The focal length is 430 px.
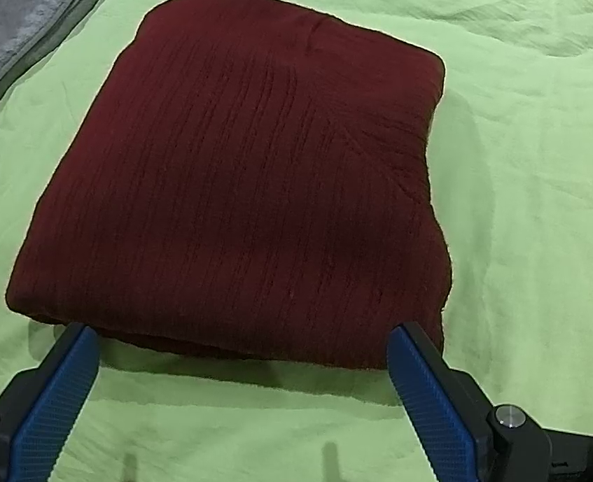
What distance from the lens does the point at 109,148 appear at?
0.212 meters

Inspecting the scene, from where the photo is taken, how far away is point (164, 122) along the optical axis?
0.705 ft

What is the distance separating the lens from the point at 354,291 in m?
0.186

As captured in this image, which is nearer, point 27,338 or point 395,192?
point 395,192

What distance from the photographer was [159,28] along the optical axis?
266 millimetres

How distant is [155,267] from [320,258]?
7.4 cm

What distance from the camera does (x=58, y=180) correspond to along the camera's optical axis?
21.5 cm

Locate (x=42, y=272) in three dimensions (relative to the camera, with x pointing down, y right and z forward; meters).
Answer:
(0.018, -0.127, 0.191)

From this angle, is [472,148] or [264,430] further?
[472,148]

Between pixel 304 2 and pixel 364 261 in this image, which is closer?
pixel 364 261

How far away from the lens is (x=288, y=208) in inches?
7.74

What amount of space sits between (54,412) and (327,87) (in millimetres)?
209

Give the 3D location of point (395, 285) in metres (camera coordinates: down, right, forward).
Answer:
(0.019, 0.043, 0.184)

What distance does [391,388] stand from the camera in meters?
0.198

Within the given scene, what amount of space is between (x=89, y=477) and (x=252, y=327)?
126 millimetres

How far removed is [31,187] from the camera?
12.18 inches

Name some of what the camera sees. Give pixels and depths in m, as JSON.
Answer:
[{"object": "folded grey towel", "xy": [16, 31], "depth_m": 0.405}]

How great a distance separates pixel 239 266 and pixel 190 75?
12.1 centimetres
